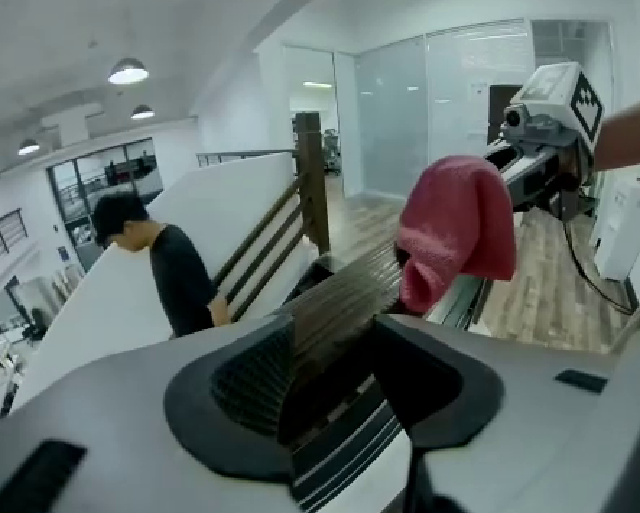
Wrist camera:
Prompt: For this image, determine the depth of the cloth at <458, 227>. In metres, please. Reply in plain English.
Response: Along the camera's viewing axis, the cloth at <458, 227> is 0.16 meters out.

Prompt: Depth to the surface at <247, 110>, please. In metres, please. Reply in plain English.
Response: The surface at <247, 110> sits 2.68 meters from the camera.

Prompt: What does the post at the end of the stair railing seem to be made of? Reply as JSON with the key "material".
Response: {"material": "wood"}

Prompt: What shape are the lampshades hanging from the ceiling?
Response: They are rounded domes, open at the bottom.

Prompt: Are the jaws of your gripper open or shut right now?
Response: Open

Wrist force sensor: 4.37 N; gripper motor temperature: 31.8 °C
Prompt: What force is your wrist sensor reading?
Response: 4.37 N

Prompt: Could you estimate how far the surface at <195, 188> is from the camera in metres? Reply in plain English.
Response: Along the camera's viewing axis, the surface at <195, 188> is 1.38 meters out.

